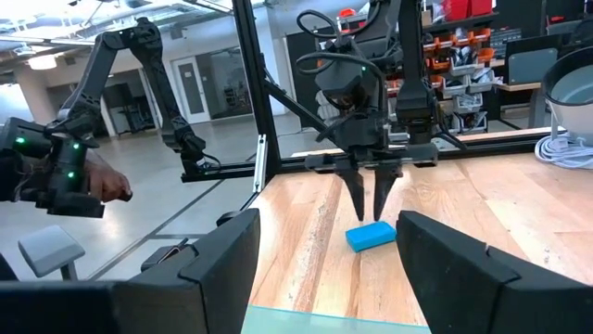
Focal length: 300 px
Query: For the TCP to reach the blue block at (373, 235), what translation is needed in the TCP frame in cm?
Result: 9.3 cm to the right; 17.4 cm down; 25.7 cm forward
